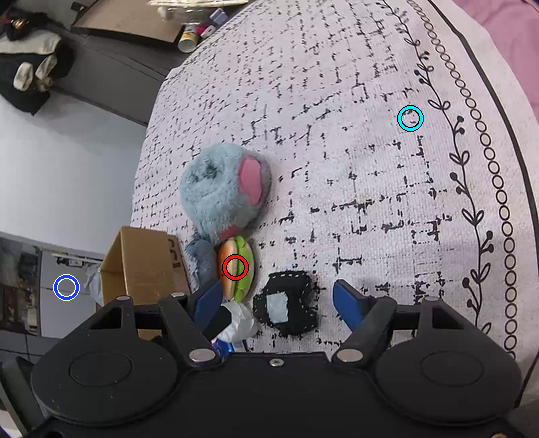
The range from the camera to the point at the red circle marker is 217 millimetres.
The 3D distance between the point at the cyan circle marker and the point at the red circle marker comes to 191 millimetres.
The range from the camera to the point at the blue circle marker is 1690 millimetres.
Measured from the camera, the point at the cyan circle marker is 162 millimetres away.
